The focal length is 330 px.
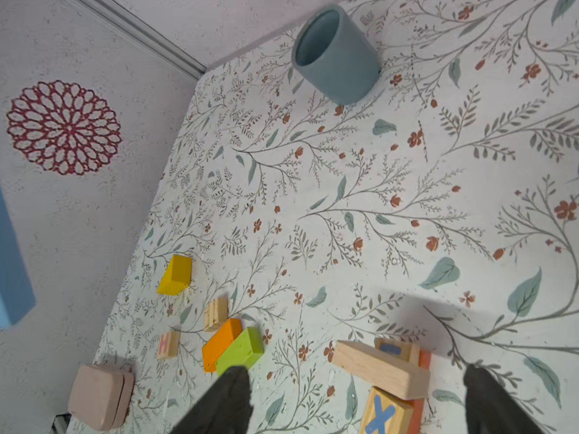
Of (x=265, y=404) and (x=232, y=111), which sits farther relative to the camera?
(x=232, y=111)

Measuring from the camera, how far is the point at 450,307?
0.754ft

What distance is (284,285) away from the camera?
14.83 inches

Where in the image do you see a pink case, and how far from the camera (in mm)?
(101, 397), 558 mm

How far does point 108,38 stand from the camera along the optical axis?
0.771 metres

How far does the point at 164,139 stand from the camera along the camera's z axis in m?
0.847

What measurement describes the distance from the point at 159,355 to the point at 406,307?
376 mm

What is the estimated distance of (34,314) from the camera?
72.7 cm

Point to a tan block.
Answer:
(379,369)

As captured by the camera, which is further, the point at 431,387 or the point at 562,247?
the point at 431,387

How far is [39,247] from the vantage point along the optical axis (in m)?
0.725

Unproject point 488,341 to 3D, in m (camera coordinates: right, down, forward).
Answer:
(0.134, 0.079, 0.204)

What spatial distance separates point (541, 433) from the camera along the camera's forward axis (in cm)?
6.1

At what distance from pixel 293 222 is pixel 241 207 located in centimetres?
12.3

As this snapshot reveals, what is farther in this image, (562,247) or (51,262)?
(51,262)

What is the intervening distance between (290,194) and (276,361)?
17.8cm

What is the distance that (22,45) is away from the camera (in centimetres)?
69.4

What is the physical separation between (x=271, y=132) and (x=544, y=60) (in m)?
0.357

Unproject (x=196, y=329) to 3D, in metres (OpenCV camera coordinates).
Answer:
(-0.117, 0.140, 0.484)

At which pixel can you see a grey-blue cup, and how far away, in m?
(337,56), 0.323 m
